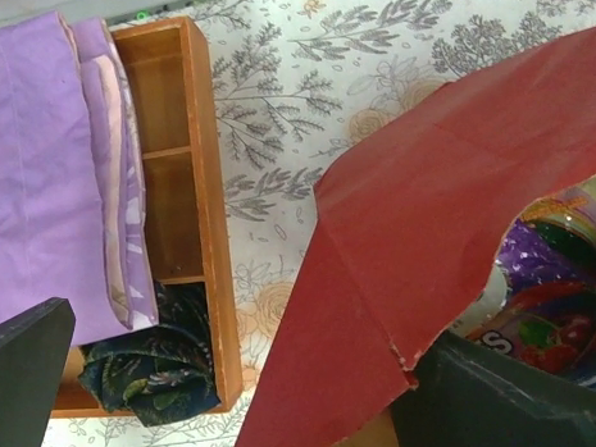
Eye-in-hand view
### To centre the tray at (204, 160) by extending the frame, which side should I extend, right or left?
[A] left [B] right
A

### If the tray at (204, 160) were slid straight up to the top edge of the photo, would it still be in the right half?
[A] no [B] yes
A

